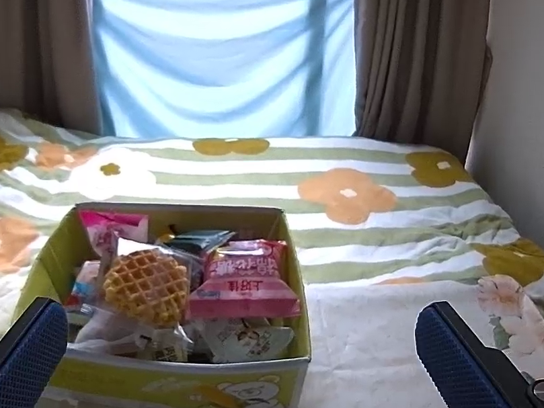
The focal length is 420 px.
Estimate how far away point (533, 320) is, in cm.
51.7
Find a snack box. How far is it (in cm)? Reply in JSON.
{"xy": [174, 388], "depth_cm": 38.7}
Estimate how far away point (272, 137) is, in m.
1.59
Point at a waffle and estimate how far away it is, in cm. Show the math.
Location: (148, 281)
Edge pixels: (109, 269), (186, 301)
Size in the image = √((186 − 109)² + (301 − 269)²) = 83 px
Physical size ≈ 8.4 cm
Distance = focal length × physical size ÷ size in the image = 420 × 8.4 ÷ 83 = 42.5 cm
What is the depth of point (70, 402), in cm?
42.8
